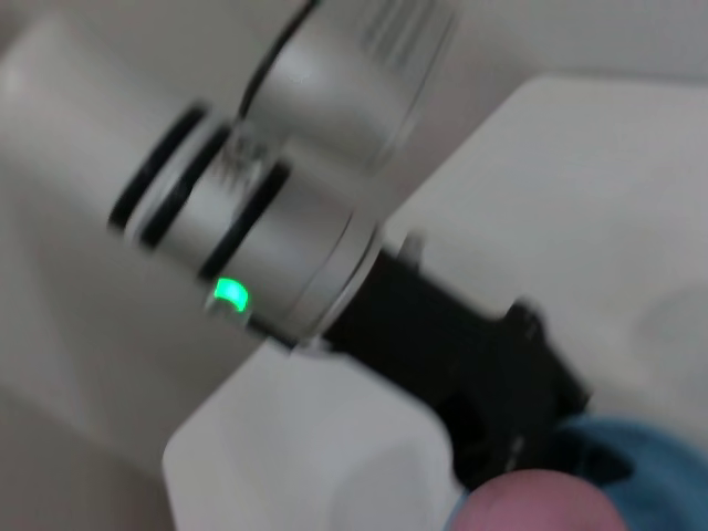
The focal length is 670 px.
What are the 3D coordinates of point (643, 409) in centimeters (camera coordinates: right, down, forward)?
(16.3, 8.3, 39.1)

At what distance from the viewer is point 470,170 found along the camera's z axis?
67.7cm

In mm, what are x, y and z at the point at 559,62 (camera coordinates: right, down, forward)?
(197, -204, 673)

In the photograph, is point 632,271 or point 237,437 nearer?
point 632,271

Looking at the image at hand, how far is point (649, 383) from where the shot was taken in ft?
1.304

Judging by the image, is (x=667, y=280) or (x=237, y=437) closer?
(x=667, y=280)

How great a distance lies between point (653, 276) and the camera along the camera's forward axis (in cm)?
44.9

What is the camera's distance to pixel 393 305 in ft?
0.936

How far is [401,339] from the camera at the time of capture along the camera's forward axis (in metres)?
0.289

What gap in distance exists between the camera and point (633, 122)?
569 mm

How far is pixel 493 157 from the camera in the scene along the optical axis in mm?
666

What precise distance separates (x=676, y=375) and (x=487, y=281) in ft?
0.599

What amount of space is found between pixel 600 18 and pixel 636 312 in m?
0.284

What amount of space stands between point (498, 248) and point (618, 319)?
14.7 cm

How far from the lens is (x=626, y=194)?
516 millimetres

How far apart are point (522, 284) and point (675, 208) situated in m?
0.119

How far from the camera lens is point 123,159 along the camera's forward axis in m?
0.247

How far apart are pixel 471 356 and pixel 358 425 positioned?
277mm

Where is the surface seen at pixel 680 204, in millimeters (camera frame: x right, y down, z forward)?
(226, -45, 479)

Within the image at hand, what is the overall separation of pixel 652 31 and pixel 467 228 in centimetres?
21.9
